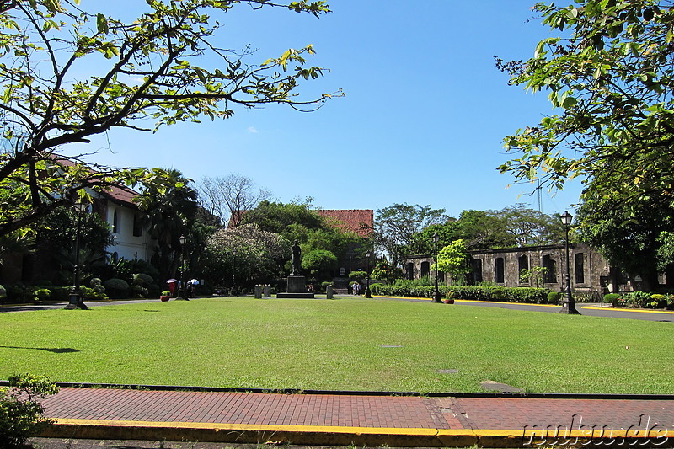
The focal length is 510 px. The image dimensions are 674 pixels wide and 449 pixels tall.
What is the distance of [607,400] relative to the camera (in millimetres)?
6109

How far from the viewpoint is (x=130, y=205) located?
40.6 metres

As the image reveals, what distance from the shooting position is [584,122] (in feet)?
16.6

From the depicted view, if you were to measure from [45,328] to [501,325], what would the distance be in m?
12.1

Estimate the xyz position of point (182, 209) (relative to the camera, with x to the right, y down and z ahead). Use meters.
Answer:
(-12.32, -1.21, 41.03)

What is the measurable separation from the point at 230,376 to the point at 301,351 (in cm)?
236

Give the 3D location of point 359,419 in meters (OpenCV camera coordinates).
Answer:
(0.23, 1.99, 5.25)

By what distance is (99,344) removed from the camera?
966 centimetres

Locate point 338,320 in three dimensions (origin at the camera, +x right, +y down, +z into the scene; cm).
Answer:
(4, 299, 1602)

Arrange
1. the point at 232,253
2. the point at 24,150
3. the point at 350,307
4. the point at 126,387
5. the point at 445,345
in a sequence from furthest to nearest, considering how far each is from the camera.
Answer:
the point at 232,253, the point at 350,307, the point at 445,345, the point at 126,387, the point at 24,150

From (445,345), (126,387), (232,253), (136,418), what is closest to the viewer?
(136,418)

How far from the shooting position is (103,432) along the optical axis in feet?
16.3

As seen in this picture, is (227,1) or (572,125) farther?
(572,125)

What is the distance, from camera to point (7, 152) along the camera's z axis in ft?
16.8

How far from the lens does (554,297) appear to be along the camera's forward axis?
32062mm

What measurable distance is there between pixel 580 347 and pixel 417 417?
645 centimetres

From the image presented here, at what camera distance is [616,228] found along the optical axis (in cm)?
2983

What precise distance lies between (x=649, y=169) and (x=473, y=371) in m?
3.59

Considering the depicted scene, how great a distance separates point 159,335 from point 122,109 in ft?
25.4

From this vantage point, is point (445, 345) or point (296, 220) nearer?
point (445, 345)

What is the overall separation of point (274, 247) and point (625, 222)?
159 ft

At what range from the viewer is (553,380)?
702cm
